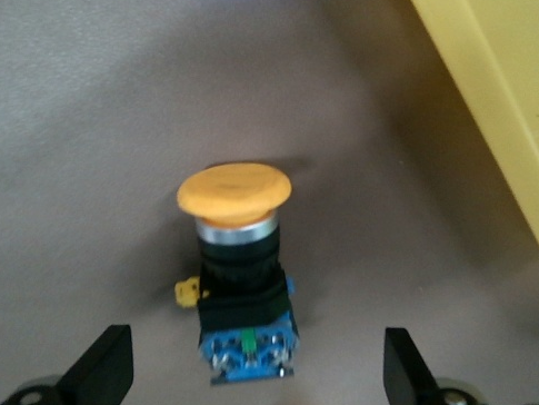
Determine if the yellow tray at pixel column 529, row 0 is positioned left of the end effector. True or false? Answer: false
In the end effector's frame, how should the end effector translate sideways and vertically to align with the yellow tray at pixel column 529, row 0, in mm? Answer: 99 mm right, 126 mm up
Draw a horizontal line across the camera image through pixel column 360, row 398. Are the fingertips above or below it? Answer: above
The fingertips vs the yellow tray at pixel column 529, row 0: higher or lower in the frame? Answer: lower
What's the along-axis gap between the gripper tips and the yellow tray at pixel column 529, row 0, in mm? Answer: 7 mm
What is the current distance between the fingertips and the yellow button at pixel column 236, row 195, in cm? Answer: 6.0 cm
